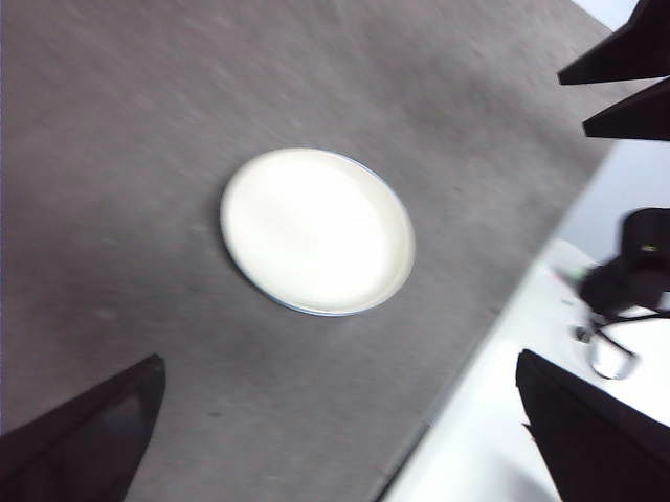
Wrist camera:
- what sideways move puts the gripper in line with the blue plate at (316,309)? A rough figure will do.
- Left: 0.03 m.
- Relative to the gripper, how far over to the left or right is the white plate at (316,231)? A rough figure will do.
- Left: 0.03 m.
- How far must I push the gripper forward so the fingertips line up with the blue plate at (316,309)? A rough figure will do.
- ~0.32 m.
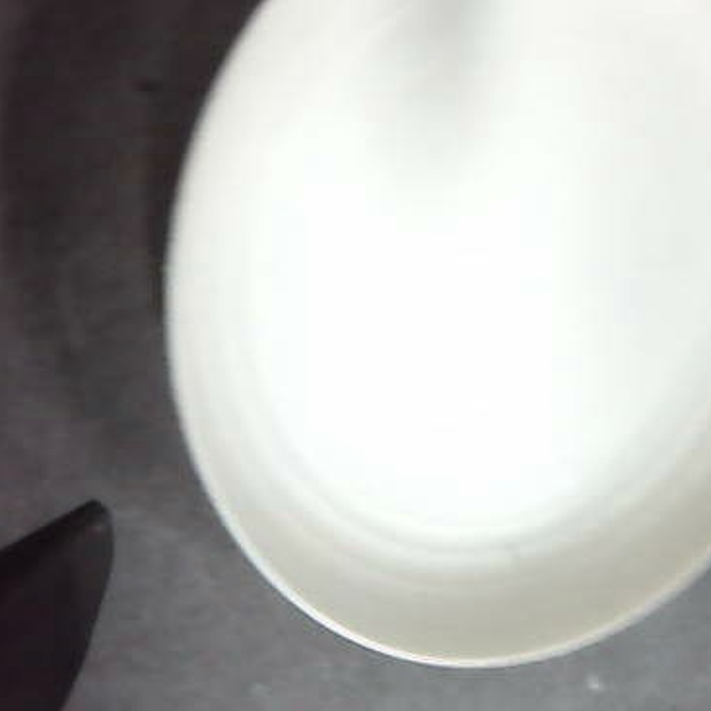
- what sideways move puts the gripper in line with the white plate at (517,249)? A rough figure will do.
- Right: 0.02 m.
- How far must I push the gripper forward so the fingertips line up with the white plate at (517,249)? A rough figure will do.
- ~0.13 m.
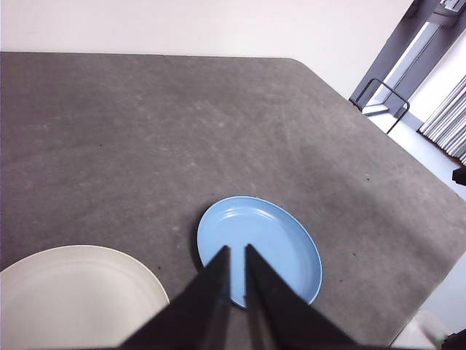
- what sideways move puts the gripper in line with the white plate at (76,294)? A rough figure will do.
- Left: 0.19 m.
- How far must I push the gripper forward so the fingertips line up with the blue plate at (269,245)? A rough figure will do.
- ~0.35 m.
